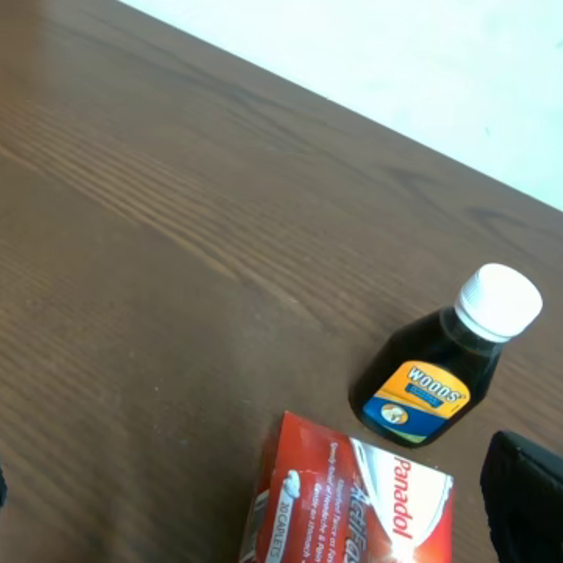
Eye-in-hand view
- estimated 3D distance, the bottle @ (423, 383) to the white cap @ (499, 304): 5.6 centimeters
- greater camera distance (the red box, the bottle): the bottle
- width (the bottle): 4.6 centimeters
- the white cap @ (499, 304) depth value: 21.3 centimeters
